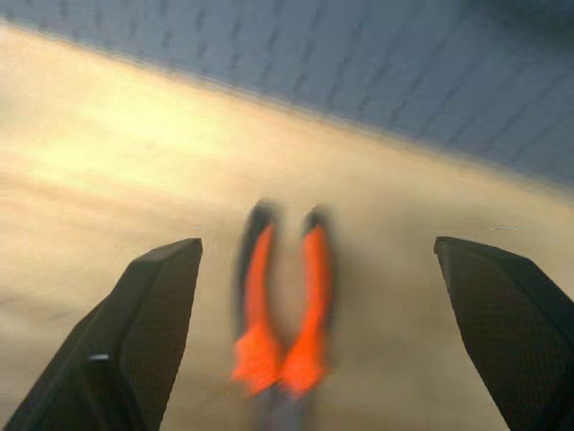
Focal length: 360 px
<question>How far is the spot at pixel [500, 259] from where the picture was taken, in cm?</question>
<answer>Approximately 7.5 cm</answer>
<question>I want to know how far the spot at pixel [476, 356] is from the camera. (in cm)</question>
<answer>Approximately 8.2 cm</answer>
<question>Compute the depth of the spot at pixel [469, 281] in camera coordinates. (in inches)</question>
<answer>Approximately 3.4 in</answer>
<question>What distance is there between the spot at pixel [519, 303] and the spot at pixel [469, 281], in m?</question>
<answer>Approximately 0.017 m</answer>
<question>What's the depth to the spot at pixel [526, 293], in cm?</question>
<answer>Approximately 6.7 cm</answer>
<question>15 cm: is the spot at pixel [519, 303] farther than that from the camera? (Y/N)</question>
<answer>N</answer>
